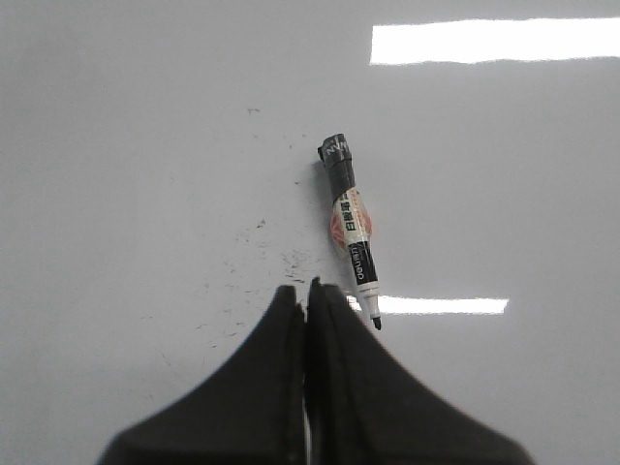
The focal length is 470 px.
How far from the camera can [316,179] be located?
360mm

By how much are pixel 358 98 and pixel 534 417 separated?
0.846 ft

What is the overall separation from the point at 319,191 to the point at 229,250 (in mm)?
80

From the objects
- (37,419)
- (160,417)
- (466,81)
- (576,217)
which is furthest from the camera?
(466,81)

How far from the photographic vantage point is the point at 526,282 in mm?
340

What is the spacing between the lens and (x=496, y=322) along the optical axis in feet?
1.10

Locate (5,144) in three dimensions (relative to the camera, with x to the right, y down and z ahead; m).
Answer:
(-0.234, -0.051, 0.368)

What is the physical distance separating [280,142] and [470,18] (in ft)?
0.61

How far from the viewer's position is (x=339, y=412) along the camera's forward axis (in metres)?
0.07

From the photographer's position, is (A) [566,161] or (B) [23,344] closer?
(B) [23,344]

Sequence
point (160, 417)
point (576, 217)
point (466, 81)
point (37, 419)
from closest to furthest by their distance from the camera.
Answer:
1. point (160, 417)
2. point (37, 419)
3. point (576, 217)
4. point (466, 81)

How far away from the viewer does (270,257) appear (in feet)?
1.14

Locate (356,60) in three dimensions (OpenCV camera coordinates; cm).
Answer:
(3.6, -12.1, 38.2)

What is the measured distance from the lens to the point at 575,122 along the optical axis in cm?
36.7

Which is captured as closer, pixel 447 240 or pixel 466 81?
pixel 447 240

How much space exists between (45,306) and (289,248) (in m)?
0.18

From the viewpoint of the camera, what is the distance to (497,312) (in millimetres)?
336

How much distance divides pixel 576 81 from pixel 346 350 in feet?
1.22

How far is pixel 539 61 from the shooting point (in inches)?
14.92

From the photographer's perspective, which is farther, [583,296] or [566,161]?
[566,161]

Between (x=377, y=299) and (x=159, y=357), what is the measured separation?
6.13 inches

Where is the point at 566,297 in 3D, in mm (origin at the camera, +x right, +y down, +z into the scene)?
(180, 61, 337)

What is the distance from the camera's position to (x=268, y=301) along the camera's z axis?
1.113 ft
